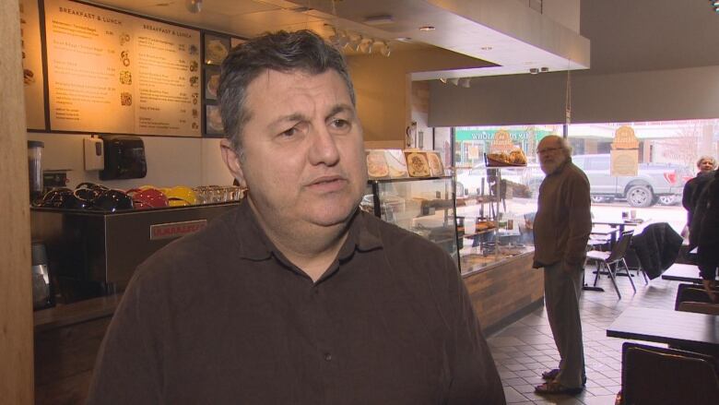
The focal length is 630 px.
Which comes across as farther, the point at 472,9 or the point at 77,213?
the point at 472,9

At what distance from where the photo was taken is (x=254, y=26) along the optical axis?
6.56m

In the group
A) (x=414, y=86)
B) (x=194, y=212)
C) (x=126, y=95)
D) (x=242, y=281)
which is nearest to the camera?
(x=242, y=281)

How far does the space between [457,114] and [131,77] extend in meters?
5.69

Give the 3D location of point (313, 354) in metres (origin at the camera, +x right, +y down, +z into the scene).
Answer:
(-0.09, 0.28, 1.18)

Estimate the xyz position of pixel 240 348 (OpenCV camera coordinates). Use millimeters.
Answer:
(-218, 266, 1152)

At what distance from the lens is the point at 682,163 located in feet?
31.5

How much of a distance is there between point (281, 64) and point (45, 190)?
4052mm

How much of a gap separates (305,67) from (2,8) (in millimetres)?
666

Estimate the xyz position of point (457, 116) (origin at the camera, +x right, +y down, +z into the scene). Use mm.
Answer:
(1580, -1380, 10164)

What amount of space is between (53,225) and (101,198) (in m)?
0.23

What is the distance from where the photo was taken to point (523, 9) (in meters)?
5.67

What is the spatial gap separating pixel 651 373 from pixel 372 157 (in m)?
2.20

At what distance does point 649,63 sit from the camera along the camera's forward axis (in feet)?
28.3

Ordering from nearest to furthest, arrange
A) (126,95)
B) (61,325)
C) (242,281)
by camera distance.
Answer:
(242,281) < (61,325) < (126,95)

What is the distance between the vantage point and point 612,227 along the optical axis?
941cm

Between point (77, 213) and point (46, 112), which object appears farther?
point (46, 112)

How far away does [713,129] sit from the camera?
349 inches

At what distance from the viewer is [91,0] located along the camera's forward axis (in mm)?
5375

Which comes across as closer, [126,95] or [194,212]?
[194,212]

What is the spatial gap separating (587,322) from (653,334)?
3476 millimetres

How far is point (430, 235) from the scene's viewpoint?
4.82m

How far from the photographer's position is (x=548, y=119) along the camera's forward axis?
30.7 feet
